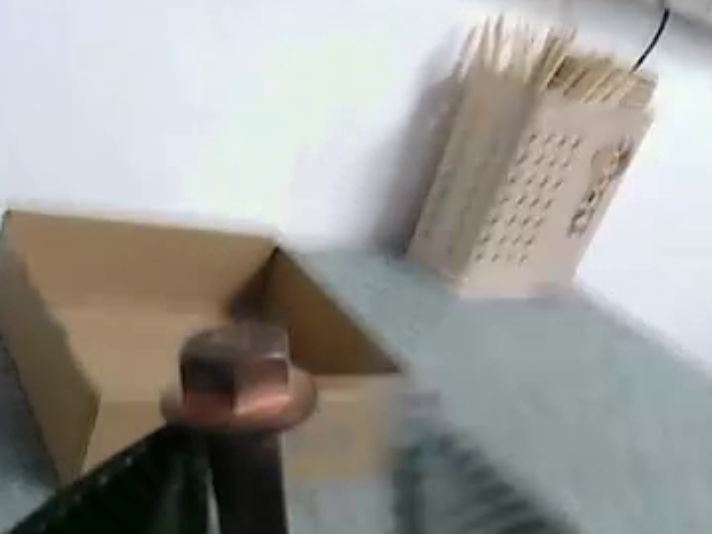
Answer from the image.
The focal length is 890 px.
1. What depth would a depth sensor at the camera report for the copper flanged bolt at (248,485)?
approximately 11.7 centimeters
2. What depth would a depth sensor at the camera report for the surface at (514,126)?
approximately 62.8 centimeters
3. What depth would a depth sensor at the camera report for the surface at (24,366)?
approximately 34.4 centimeters
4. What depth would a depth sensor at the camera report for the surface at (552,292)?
approximately 73.3 centimeters
